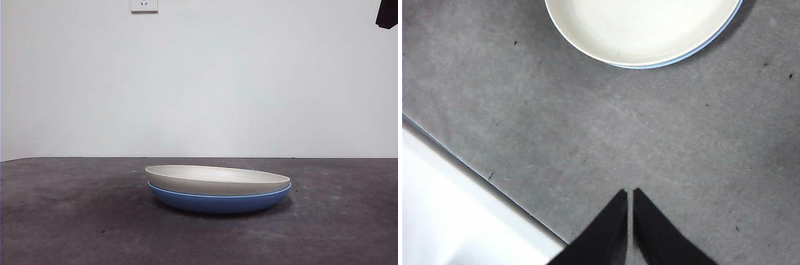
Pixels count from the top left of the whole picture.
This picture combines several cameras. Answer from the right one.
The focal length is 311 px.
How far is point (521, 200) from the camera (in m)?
0.342
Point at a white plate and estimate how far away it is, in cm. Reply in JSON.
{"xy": [643, 4], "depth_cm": 33.3}
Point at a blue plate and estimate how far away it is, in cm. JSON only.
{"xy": [730, 19], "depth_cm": 28.5}
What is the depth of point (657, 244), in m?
0.081
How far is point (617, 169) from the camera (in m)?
0.320
